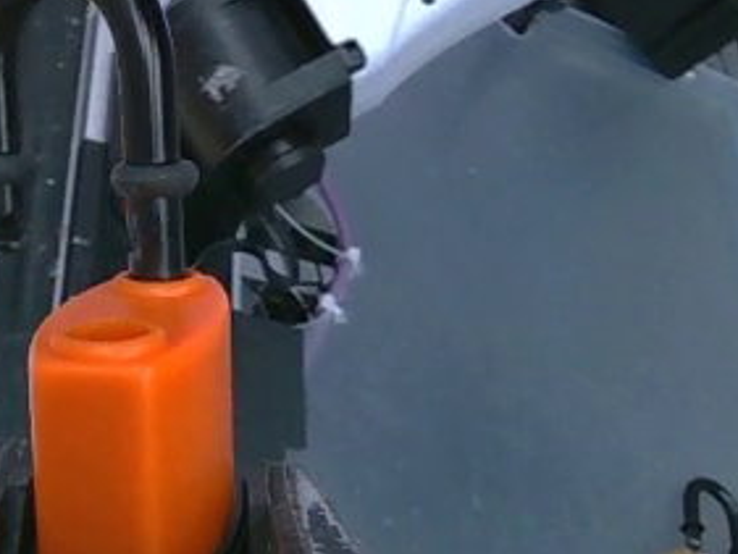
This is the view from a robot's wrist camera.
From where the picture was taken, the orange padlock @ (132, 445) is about 10.7 cm away.
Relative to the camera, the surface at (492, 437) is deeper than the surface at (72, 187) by 8.3 cm.
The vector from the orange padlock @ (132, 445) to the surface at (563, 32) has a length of 79.3 cm.
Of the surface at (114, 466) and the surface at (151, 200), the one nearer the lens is the surface at (114, 466).
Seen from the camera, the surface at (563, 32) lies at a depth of 85.8 cm.
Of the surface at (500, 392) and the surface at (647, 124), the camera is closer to the surface at (500, 392).
